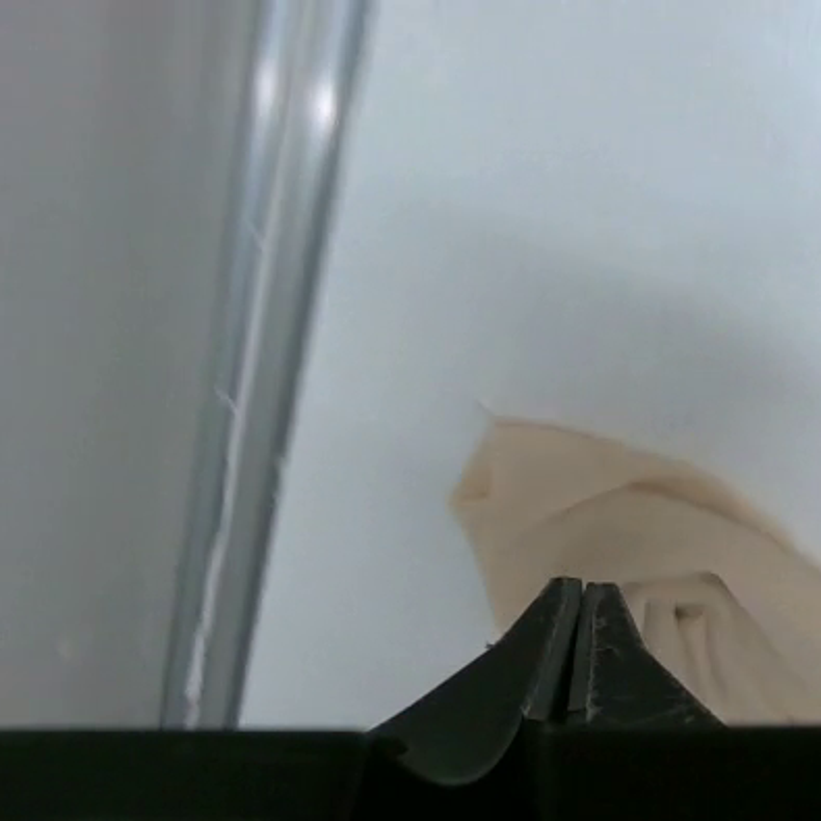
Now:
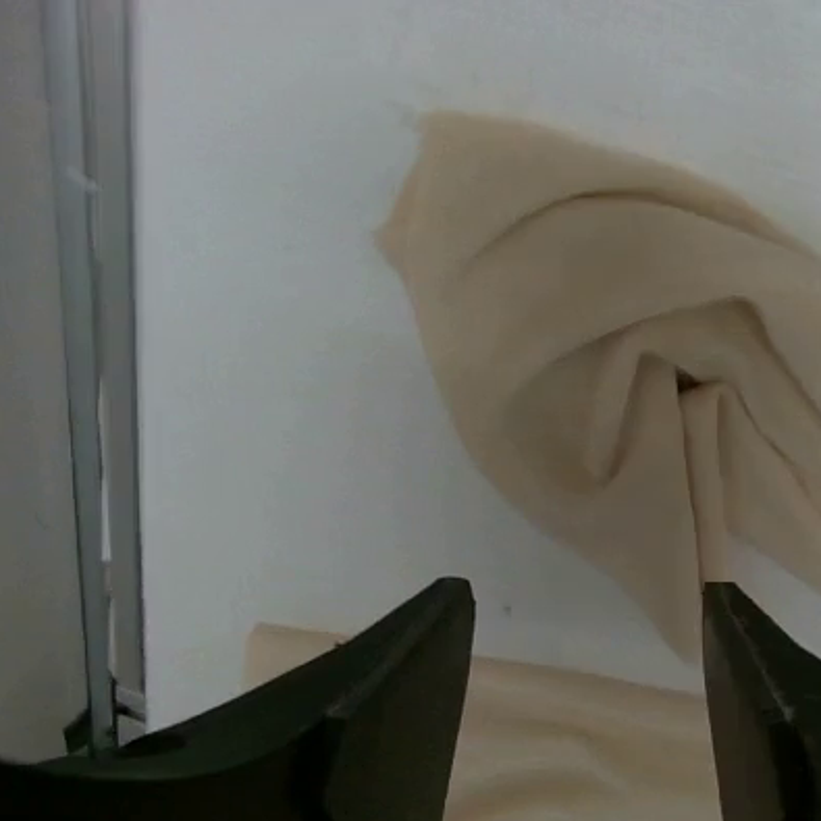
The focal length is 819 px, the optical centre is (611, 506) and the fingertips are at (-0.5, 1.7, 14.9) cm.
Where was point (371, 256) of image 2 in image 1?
[449, 519]
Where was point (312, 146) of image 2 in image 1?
[412, 429]
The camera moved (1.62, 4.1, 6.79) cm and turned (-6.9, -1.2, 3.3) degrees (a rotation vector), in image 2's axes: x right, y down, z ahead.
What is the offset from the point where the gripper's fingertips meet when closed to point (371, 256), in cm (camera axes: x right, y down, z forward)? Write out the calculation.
In image 1: (449, 519)
Lens distortion: small
Corrected for the turn = (449, 519) rotated by (6.9, 1.2, -3.3) degrees = (464, 429)
Parallax in y = 429 - 256 = 173 px
Pixels from centre = 429 - 506 = -77 px
Depth = (focal length · move down - pixels from centre · move ahead) / parallax = (819 · 4.1 - (-77) · 6.79) / 173 = (3357.9 - (-522.83)) / 173 = 3880.73 / 173 = 22.4 cm
Right of the camera = (x - centre x) · depth / focal length = (371 - 611) · 22.4 / 819 = -6.6 cm
Down from the camera = (y - centre y) · depth / focal length = (256 - 506) · 22.4 / 819 = -6.8 cm
From the fingertips = (right, down, depth) - fingertips = (-6.6, -6.8, 22.4) - (-0.5, 1.7, 14.9) = (-6.1, -8.5, 7.5) cm
Is that point where the fingertips would close? no
